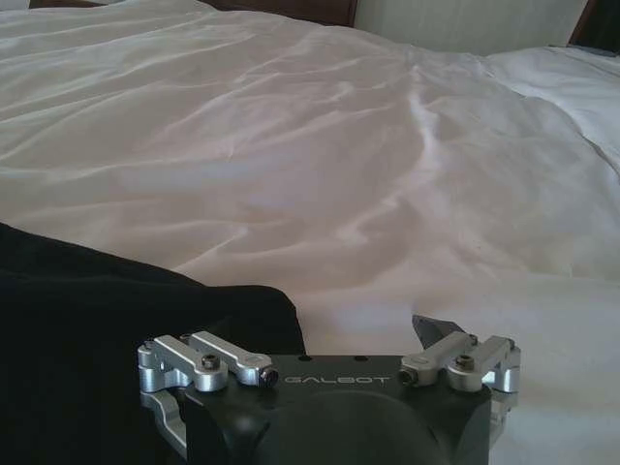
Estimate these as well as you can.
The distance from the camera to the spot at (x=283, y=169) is 354 mm.
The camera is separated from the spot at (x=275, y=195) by 322 mm.
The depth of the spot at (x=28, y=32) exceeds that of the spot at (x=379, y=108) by 116 mm.
